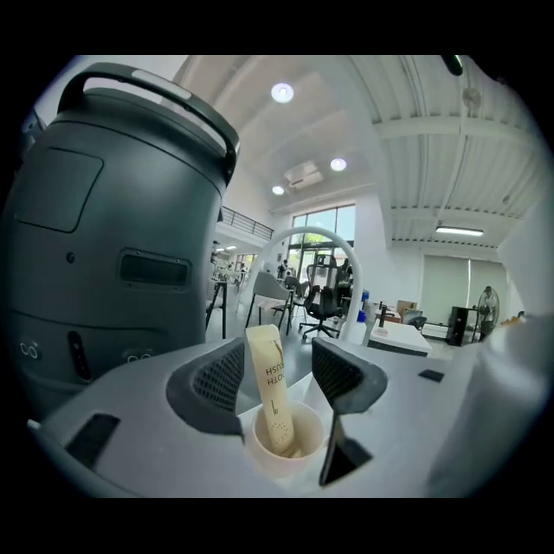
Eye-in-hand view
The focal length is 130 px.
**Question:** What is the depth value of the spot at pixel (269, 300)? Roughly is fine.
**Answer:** 5 ft.

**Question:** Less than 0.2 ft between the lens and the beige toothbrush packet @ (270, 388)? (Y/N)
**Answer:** N.

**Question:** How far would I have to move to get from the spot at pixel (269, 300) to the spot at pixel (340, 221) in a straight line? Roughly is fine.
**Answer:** 16 ft.

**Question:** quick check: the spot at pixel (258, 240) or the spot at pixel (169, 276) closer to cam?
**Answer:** The spot at pixel (169, 276).

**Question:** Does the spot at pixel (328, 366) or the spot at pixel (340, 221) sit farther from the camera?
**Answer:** The spot at pixel (340, 221).

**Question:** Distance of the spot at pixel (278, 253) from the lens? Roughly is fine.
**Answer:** 21 ft.

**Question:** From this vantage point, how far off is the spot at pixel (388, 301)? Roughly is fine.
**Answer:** 11 ft.

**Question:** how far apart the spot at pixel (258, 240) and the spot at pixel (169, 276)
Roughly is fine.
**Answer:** 20 ft.

